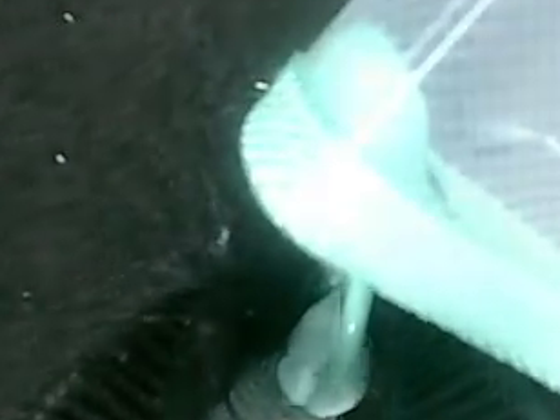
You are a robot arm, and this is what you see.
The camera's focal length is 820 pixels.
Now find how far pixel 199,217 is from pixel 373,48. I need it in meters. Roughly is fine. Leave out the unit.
0.03

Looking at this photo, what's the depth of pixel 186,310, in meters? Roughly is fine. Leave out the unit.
0.12

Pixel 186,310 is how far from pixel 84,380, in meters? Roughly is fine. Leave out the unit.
0.02

